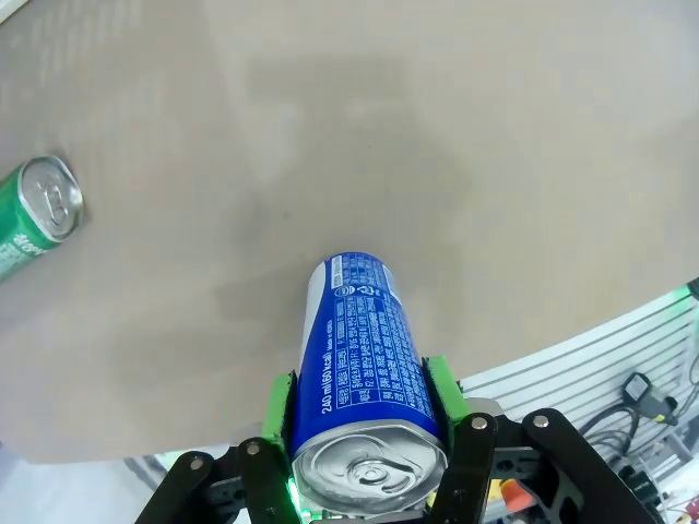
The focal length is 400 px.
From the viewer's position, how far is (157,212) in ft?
0.678

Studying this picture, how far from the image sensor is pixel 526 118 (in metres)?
0.203

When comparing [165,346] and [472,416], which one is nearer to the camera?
[472,416]

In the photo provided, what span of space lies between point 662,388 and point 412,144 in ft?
2.201

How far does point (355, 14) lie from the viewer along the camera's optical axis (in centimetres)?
17.5

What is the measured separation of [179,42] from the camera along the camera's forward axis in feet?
0.560

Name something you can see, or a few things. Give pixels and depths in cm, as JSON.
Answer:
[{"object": "green can", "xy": [34, 215], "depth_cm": 15.0}]

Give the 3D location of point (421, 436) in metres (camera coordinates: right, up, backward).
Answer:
(0.020, -0.047, -0.104)

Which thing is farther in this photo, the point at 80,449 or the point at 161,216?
the point at 80,449

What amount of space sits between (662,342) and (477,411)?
584 mm

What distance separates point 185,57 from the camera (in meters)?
0.175

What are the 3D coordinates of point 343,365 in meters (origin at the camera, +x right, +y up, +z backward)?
(-0.002, -0.033, -0.132)

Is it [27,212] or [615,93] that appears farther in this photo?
[615,93]

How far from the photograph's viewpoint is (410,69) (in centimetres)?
18.9

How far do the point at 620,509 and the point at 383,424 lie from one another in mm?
69

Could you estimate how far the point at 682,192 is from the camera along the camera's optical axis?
9.04 inches

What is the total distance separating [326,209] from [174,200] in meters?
0.086

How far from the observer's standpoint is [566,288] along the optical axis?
0.828ft
